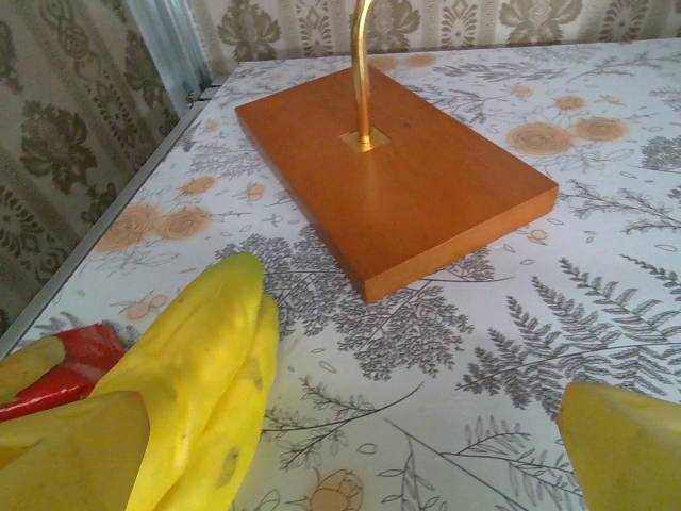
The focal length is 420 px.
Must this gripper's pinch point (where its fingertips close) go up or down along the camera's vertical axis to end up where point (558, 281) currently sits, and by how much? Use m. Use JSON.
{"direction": "up", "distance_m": 0.022}

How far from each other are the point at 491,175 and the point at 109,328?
219 millimetres

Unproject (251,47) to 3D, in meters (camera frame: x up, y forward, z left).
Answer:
(0.224, 0.442, 0.099)

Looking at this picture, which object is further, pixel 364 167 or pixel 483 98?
pixel 483 98

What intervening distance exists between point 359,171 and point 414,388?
132 mm

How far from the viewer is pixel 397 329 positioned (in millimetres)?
192

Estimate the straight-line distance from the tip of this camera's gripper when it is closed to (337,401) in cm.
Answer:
8.3

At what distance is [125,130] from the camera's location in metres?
0.387

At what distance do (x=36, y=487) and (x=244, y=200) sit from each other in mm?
222

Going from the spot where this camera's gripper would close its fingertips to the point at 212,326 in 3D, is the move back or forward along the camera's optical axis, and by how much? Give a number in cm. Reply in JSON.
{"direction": "forward", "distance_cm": 3.7}

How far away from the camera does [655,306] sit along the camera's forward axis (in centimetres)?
18.3

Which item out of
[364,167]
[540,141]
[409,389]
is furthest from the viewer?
[540,141]

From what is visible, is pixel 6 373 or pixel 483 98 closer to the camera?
pixel 6 373

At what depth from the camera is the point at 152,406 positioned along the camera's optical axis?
0.107 meters

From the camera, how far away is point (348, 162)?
0.846 ft

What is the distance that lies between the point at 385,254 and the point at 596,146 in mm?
172

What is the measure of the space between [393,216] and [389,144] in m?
0.070

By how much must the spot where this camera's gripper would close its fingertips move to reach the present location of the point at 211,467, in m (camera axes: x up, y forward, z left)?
(-0.029, 0.029, 0.042)

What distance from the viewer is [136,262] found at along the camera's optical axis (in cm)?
24.6

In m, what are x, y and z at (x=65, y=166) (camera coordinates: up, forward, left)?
(0.072, 0.328, 0.223)

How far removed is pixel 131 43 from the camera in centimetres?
39.0

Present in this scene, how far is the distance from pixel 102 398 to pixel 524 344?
0.521 ft

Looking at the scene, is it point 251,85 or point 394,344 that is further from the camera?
point 251,85

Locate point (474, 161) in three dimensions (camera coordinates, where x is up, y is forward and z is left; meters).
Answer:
(0.056, 0.243, -0.076)

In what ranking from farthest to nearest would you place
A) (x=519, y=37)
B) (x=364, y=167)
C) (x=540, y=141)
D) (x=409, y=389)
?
(x=519, y=37) > (x=540, y=141) > (x=364, y=167) > (x=409, y=389)

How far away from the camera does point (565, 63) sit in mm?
346

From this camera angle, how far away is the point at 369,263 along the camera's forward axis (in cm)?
19.9
